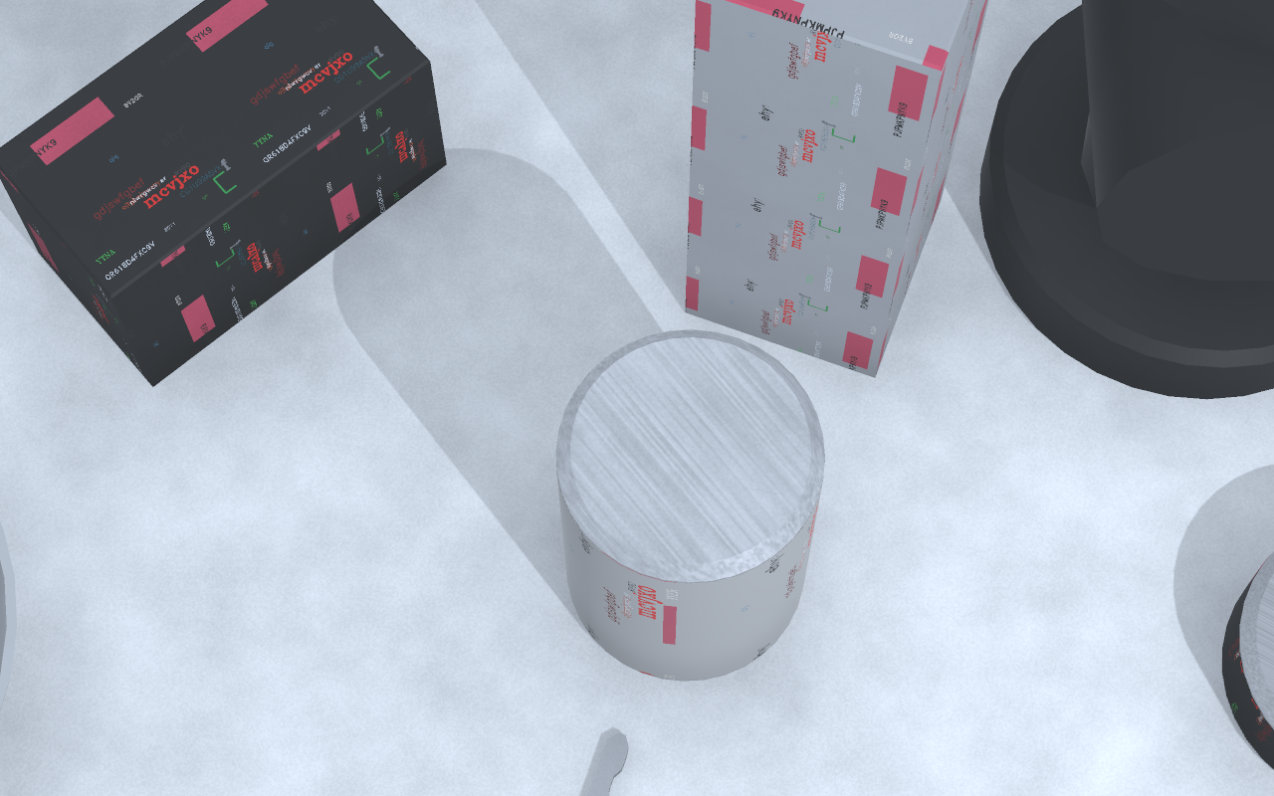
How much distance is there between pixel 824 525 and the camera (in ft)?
2.73

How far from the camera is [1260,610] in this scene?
786 mm

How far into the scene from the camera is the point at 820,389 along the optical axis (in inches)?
33.46

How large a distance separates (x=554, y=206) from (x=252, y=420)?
0.12m

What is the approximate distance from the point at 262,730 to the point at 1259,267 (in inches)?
12.99

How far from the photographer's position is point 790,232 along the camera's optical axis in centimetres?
77.4

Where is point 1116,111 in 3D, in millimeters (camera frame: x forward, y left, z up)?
(730, -132, 79)

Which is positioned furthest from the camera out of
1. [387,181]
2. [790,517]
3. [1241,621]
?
[387,181]

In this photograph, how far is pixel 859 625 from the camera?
2.695ft

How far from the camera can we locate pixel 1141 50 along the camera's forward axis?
2.376ft

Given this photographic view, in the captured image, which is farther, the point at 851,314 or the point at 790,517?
the point at 851,314

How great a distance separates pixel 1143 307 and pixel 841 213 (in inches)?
4.89

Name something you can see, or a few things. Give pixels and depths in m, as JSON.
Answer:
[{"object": "box", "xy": [223, 165], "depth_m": 0.798}]

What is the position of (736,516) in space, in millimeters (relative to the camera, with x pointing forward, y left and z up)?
(718, -27, -32)

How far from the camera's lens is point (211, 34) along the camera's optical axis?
0.81 metres

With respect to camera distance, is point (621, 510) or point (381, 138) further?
point (381, 138)

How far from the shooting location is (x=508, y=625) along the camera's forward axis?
82.2cm

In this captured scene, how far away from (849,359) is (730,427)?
12.6 cm
